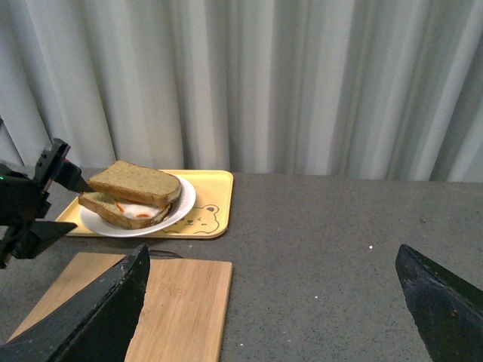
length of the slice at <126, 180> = 14 centimeters
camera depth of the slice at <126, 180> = 51 centimeters
